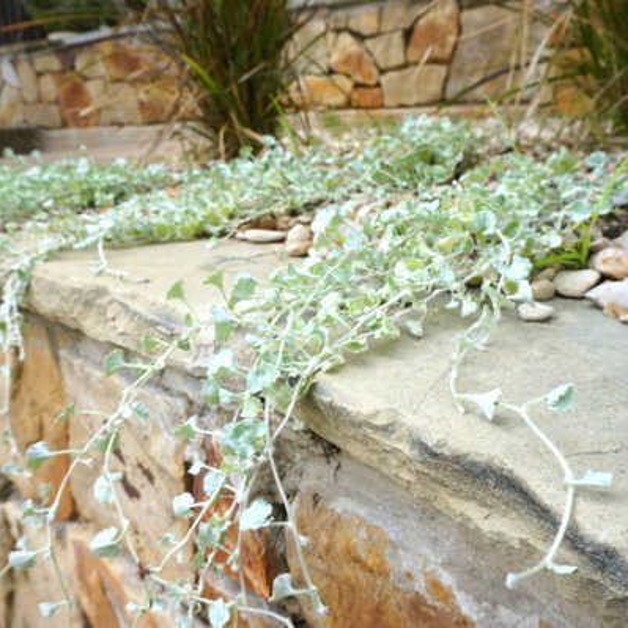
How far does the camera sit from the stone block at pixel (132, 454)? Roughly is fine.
0.76 m
